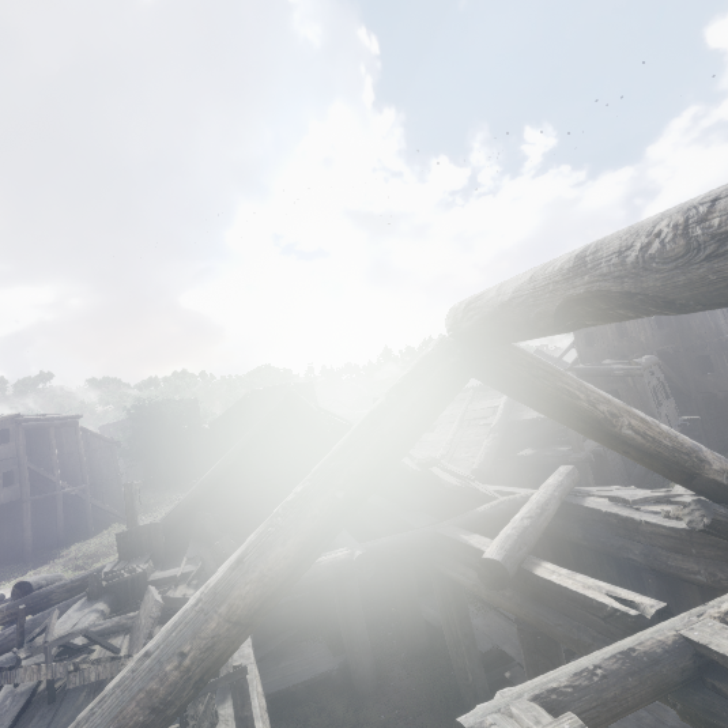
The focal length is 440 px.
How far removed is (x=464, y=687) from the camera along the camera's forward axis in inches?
336

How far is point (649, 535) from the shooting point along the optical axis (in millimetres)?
7237

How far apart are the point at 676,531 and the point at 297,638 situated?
9.17 meters

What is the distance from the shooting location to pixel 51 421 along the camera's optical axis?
31.8m

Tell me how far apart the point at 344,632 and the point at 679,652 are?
7.23 metres

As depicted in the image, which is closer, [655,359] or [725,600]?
[725,600]

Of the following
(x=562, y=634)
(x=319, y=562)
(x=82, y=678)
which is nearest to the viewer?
(x=82, y=678)

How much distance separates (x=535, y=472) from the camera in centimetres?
1918

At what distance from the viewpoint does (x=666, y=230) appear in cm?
176

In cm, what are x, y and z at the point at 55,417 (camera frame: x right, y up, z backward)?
(-2338, -397, -3199)

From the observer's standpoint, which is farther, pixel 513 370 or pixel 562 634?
pixel 562 634

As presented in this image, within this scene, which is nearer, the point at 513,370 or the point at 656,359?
the point at 513,370

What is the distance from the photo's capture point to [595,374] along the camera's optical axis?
60.4ft

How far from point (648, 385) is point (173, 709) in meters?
19.5

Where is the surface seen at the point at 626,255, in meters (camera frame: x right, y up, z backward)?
(1.13, 0.48, -1.92)

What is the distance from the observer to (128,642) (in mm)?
6134

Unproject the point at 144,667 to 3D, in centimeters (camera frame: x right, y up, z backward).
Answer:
(-132, -181, -267)

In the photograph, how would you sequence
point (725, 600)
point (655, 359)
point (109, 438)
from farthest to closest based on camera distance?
point (109, 438) → point (655, 359) → point (725, 600)

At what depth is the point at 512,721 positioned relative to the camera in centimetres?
355

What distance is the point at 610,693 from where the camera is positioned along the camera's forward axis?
12.5 ft

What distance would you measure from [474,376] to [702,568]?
211 inches

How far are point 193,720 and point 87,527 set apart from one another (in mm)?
37114

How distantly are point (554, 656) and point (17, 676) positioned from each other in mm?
6201
